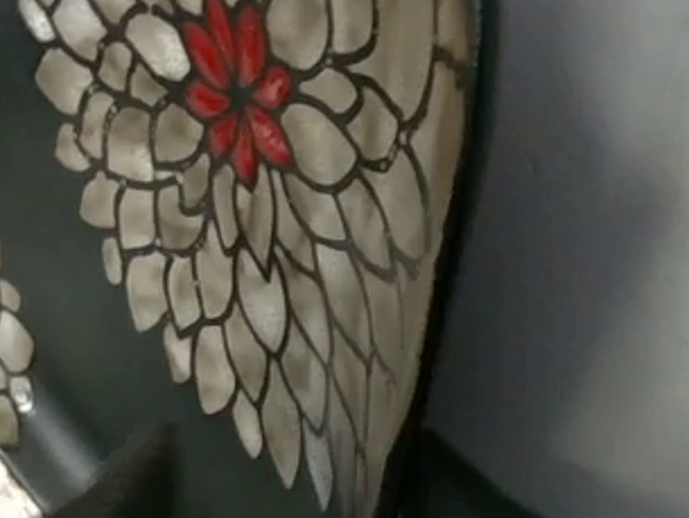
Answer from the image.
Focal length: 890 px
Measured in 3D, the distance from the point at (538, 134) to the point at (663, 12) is 0.02 m.
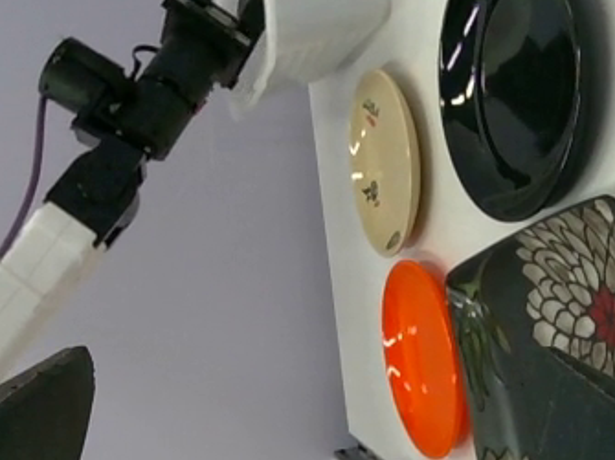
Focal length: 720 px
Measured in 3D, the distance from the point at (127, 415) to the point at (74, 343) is 0.10 m.
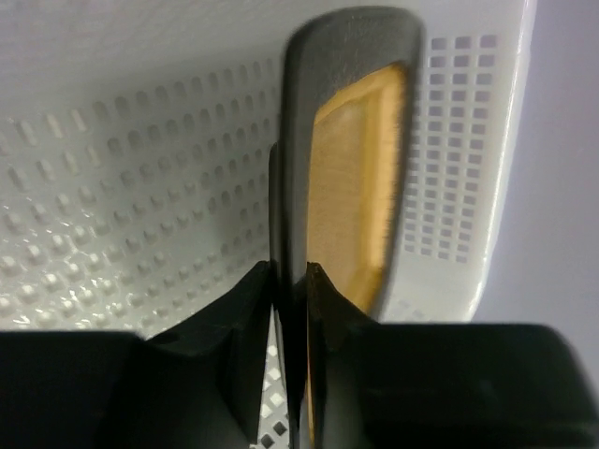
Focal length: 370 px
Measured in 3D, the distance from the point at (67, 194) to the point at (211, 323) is 0.12 m.
